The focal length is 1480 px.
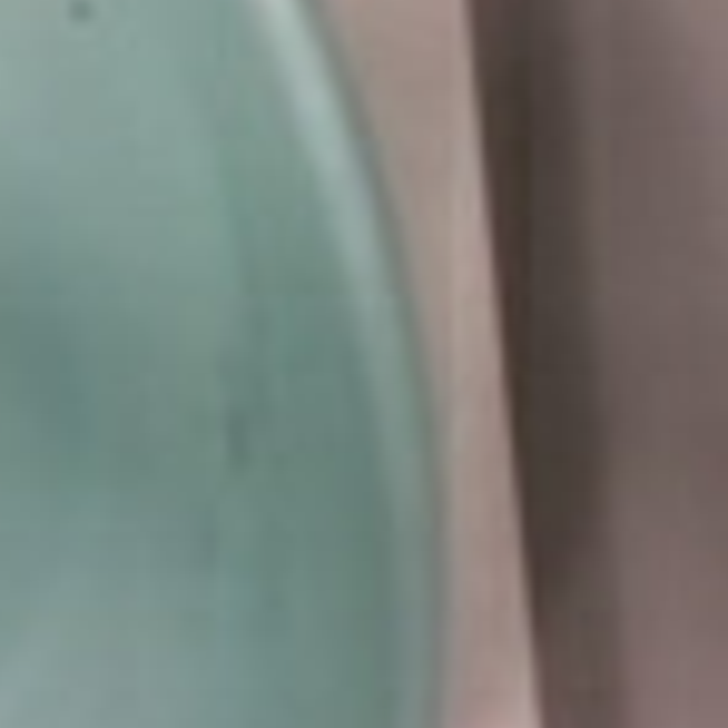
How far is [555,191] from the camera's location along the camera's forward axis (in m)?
0.14

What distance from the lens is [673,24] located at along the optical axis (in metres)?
0.14

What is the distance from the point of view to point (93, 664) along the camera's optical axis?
11.3 centimetres

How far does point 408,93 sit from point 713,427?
0.06m

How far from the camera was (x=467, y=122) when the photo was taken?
104mm

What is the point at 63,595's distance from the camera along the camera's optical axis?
0.382 feet

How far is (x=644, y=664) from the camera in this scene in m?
0.15

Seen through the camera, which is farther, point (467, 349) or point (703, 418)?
point (703, 418)

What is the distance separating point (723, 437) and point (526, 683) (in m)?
0.04

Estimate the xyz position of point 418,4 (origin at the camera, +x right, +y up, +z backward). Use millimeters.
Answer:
(4, 24, -102)

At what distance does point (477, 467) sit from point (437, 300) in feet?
0.04

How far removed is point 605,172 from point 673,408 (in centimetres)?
2.4

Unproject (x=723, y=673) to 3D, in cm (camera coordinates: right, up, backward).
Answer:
(3.7, -3.2, -15.0)

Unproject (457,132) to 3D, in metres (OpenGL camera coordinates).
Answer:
(0.006, 0.016, -0.104)

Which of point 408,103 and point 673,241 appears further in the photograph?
point 673,241

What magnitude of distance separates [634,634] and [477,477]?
47mm

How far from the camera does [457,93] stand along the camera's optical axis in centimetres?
10.3

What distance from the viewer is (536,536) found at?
0.489 feet

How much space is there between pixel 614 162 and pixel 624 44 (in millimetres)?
11

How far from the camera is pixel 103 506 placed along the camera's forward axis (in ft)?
0.38
